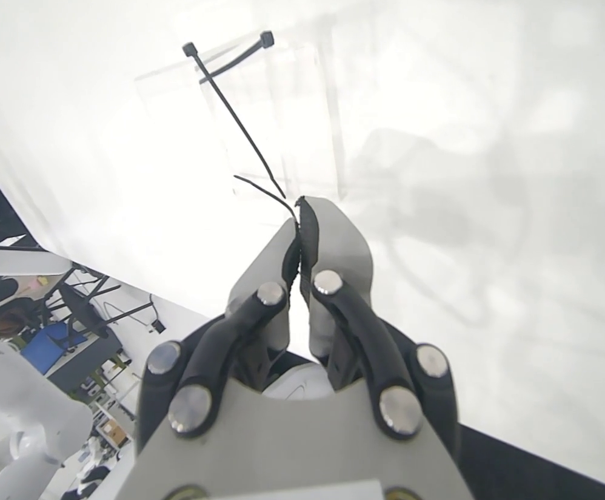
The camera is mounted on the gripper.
<question>Is pixel (217, 263) at less than 7 inches from the camera? Return a boolean.</question>
<answer>False</answer>
<question>What margin of depth does pixel (110, 272) have over pixel (592, 92)? Answer in inches. Reply in plain English.</question>
<answer>by 16.6 inches</answer>
<question>What distance separates pixel (441, 308) from the camera? Answer in inches. Reply in plain English.</question>
<answer>It's roughly 6.6 inches from the lens.</answer>
<question>Find the depth of pixel (442, 263). Answer in inches. Reply in plain English.</question>
<answer>The depth is 5.9 inches.</answer>
<question>How much distance separates the camera from pixel (127, 273)? Answer in inches. Reply in plain English.</question>
<answer>Roughly 18.2 inches from the viewpoint.</answer>
<question>What distance is there between pixel (217, 263) and pixel (592, 92)? Answer in inches. Reply in plain English.</question>
<answer>They're about 11.4 inches apart.</answer>
<question>What distance separates pixel (274, 327) from the camera? Answer in inches. Reply in plain English.</question>
<answer>Approximately 3.4 inches.</answer>
<question>Pixel (441, 308) and pixel (127, 273): distance? Answer in inches. Reply in plain English.</question>
<answer>It's about 18.6 inches.</answer>
